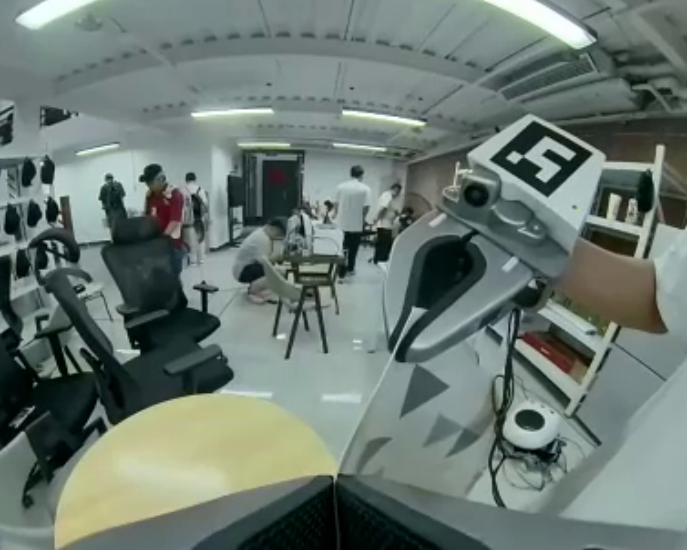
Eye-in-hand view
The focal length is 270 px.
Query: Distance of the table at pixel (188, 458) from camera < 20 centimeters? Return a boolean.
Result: false
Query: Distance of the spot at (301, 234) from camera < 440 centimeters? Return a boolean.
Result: true
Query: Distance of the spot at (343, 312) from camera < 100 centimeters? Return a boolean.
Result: false
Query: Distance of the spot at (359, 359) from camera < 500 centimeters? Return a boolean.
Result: true
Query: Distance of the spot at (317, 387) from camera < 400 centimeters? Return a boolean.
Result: true
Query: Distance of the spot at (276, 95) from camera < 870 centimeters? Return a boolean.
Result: true
